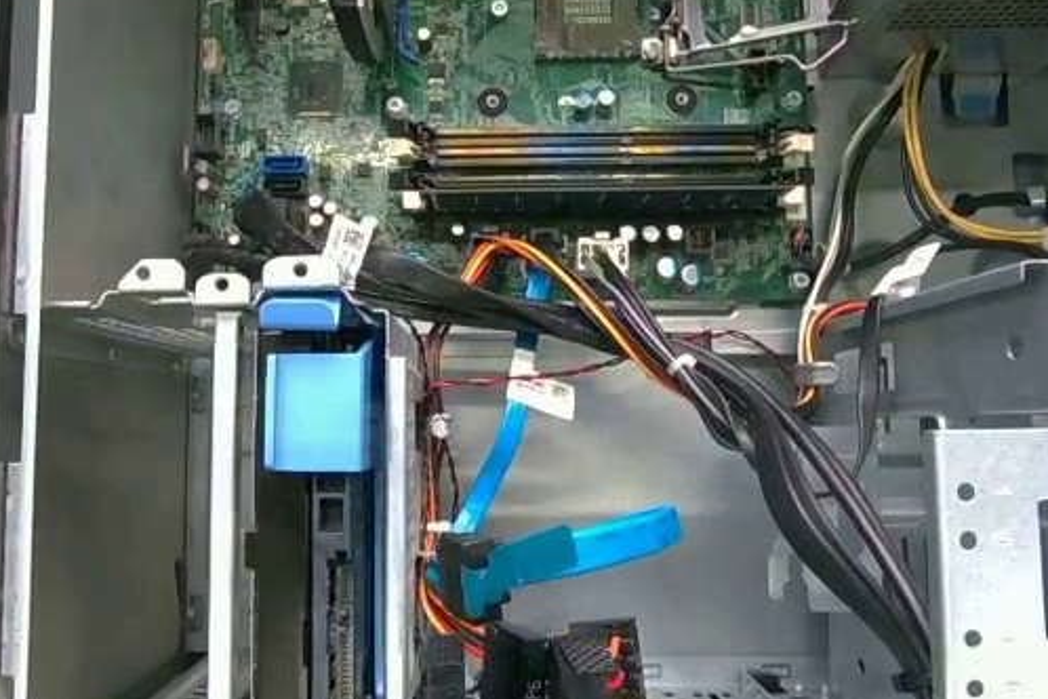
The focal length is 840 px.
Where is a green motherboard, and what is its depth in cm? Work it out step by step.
Location: (506, 106)
Edge pixels: (200, 71), (800, 71)
Apparent span = 800 − 200 = 600 px
True span ≈ 23.9 cm
Depth = focal length × true span ÷ apparent span = 840 × 23.9 ÷ 600 = 33.5 cm
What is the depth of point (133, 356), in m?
0.283
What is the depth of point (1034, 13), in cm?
28.7
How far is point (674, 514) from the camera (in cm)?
19.9
